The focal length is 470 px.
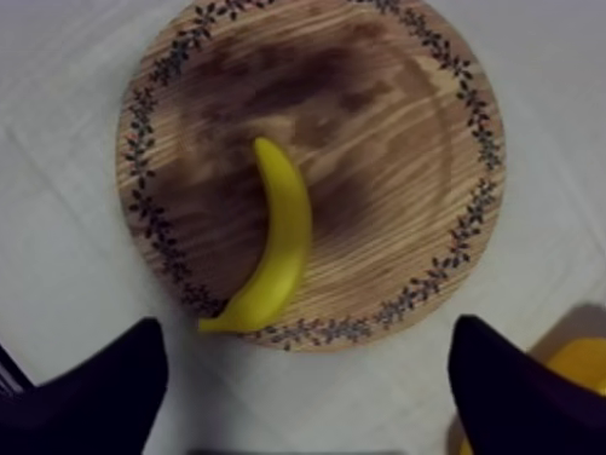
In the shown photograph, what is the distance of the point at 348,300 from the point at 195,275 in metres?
0.117

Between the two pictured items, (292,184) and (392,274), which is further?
(392,274)

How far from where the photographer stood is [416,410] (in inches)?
14.73

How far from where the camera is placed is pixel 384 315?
0.353m

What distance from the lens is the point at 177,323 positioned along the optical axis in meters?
0.351

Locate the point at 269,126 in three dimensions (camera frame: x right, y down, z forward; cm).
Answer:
(-2.6, -7.5, 34.6)

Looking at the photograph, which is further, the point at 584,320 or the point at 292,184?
the point at 584,320

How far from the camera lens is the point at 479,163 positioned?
0.353 meters

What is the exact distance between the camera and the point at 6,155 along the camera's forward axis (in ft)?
1.079

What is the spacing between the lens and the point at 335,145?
1.151 ft

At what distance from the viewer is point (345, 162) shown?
13.86 inches

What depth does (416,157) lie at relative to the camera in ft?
1.168

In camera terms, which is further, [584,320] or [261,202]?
[584,320]

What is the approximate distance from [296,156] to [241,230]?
0.225 ft

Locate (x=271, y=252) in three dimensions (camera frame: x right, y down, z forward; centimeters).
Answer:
(-2.1, 1.7, 31.9)

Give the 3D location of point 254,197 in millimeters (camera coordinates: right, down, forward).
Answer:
(-36, -22, 349)

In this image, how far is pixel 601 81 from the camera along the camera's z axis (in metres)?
0.368

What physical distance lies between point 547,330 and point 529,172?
146mm

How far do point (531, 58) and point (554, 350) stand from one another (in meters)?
0.269

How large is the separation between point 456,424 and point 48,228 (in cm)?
38.5

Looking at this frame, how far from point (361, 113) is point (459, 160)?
0.086 m
